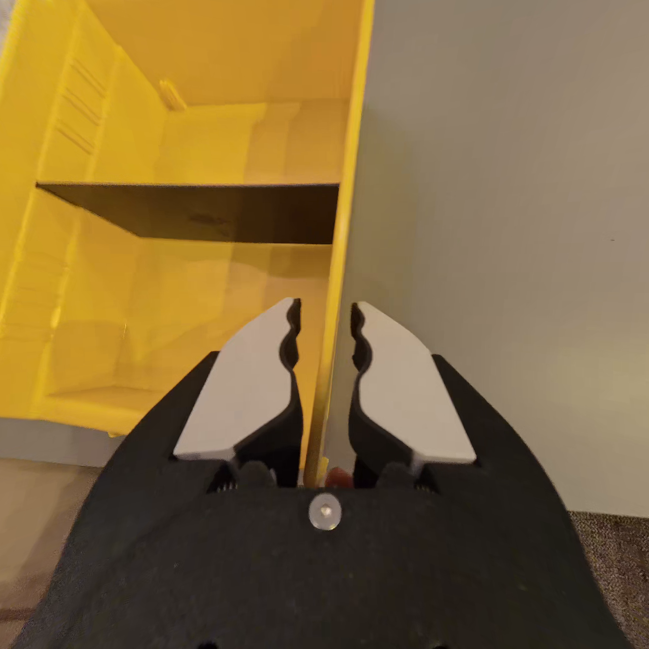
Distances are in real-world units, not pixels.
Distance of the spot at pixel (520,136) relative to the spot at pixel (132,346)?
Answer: About 35.3 cm.
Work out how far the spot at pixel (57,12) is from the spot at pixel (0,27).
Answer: approx 28.9 cm
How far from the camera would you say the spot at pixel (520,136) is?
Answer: 20.6 cm from the camera.
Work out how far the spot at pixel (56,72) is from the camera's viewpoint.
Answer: Roughly 17.9 cm from the viewpoint.
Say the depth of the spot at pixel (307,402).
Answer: 20.3 cm or so.
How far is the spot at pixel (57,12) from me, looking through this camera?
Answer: 17.6 cm.
